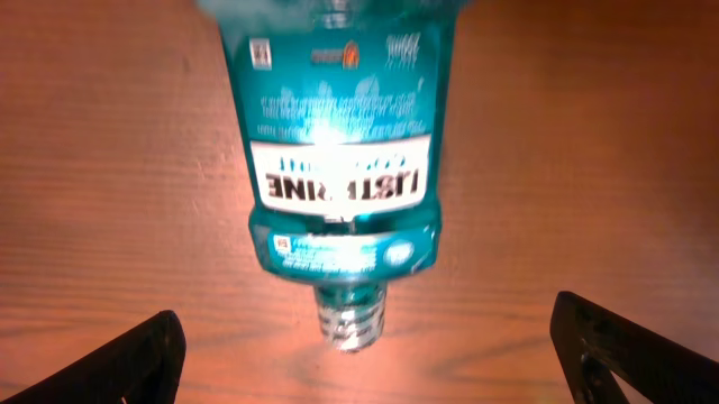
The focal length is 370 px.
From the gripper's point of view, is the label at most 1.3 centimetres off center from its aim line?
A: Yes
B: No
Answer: B
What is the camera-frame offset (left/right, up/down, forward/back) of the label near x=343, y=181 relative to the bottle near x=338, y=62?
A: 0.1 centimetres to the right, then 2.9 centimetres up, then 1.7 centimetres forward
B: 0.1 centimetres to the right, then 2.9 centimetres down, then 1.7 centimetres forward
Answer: B
